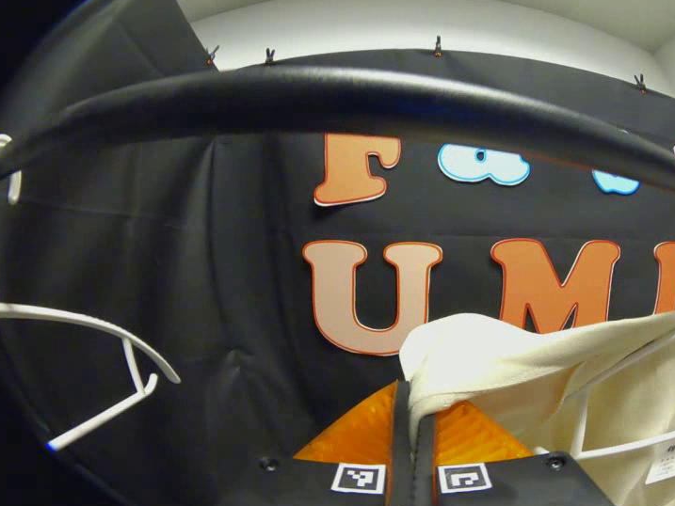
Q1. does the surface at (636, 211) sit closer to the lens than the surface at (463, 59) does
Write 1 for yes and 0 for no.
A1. 1

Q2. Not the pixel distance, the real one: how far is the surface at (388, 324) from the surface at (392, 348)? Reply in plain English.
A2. From the surface at (388, 324) to the surface at (392, 348) it is 6.7 cm.

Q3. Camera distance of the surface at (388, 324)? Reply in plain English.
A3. From the viewpoint of this photo, the surface at (388, 324) is 66.0 cm away.

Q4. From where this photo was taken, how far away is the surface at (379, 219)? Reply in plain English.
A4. Measured from the camera, the surface at (379, 219) is 67.0 cm away.

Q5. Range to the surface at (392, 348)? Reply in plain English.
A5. Seen from the camera, the surface at (392, 348) lies at a depth of 66.0 cm.

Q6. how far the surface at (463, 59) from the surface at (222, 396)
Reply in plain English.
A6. The vector from the surface at (463, 59) to the surface at (222, 396) has a length of 127.8 cm.

